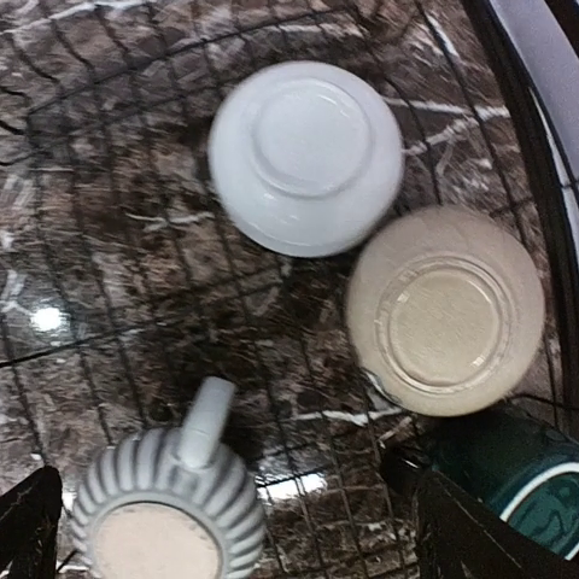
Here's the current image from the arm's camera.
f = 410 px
- From the camera's perspective, if the gripper moves sideways to knock the dark green mug aside, is the gripper side farthest from the dark green mug its right or left?
= left
- Suppose a grasp at the current spot misses the dark green mug. Seen from the camera, which side of the dark green mug did the empty grasp land on, left or right?
= left
